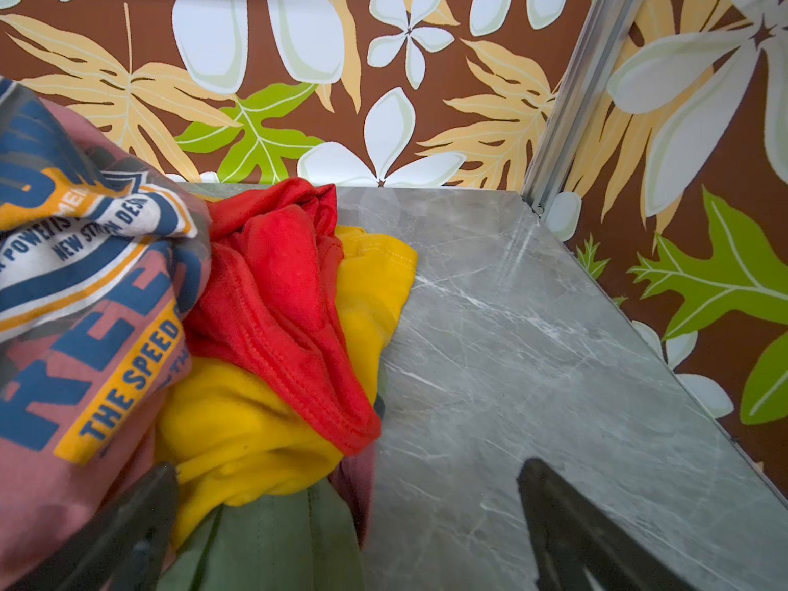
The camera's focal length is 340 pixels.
The gripper's remaining advance to be level with the cloth at (32, 251) is 4.7 cm.
The side offset from the fingertips to the cloth at (32, 251) works out to 10.4 cm to the left.
